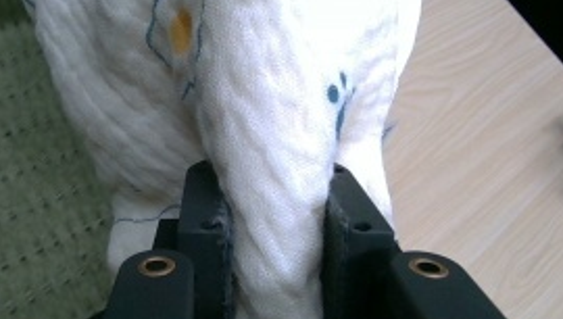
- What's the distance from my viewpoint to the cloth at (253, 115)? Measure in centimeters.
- 8.3 centimeters, roughly.
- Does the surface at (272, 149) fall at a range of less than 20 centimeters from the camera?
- yep
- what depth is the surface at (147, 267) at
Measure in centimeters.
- Roughly 6.9 centimeters.
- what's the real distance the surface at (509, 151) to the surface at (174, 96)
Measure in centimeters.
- Around 46.1 centimeters, point to point.
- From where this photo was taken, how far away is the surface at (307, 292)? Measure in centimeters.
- That's 8.8 centimeters.
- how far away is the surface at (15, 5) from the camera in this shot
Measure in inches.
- The camera is 11.9 inches from the surface at (15, 5).
